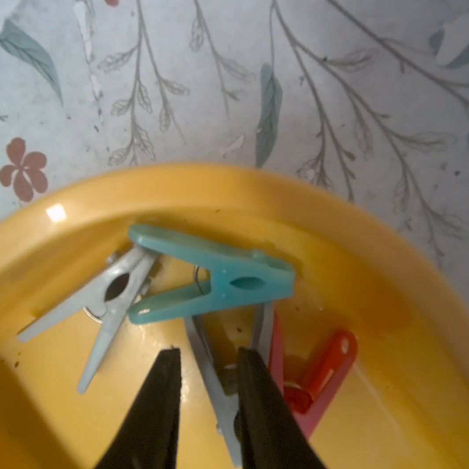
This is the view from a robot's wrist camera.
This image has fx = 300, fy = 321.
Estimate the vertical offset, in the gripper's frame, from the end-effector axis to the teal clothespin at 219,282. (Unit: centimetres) 2.3 centimetres up.
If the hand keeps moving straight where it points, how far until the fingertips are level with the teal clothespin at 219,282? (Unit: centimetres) Approximately 1.2 centimetres.
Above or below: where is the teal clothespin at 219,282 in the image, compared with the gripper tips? Above.
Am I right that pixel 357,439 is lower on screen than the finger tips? Yes.
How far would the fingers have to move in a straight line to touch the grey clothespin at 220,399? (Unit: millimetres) Approximately 15 millimetres.
